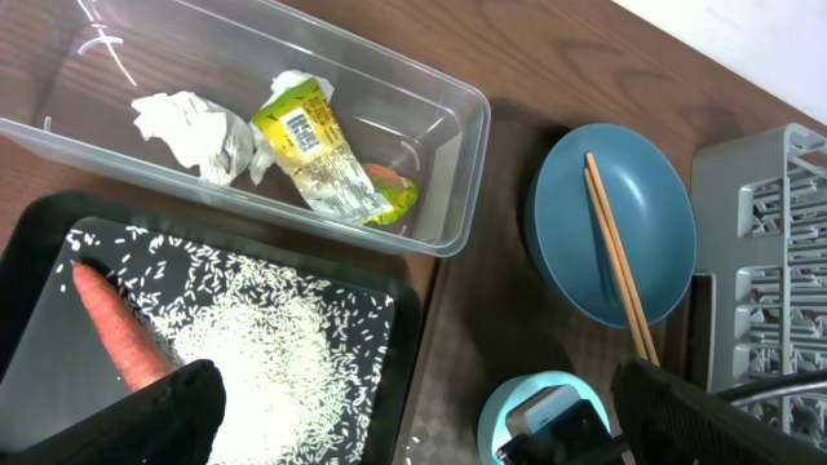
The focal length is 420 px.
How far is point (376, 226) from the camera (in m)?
0.365
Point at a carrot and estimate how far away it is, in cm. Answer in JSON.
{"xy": [142, 363], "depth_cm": 27.8}
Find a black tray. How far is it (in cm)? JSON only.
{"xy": [56, 212], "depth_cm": 29.2}
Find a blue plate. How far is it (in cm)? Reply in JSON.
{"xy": [641, 180], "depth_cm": 45.8}
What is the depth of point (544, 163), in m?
0.385
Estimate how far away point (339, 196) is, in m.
0.328
